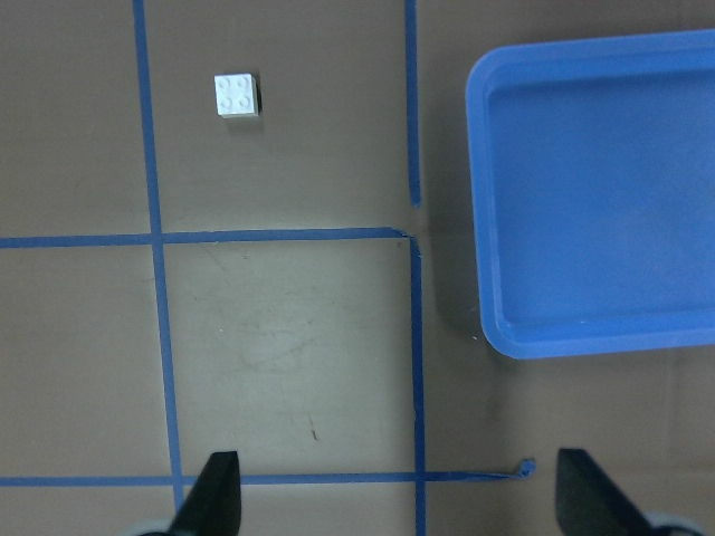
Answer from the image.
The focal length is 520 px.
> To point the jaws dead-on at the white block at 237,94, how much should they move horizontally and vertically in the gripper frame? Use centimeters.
Left 12 cm; up 18 cm.
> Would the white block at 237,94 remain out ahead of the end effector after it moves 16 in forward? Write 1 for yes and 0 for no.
0
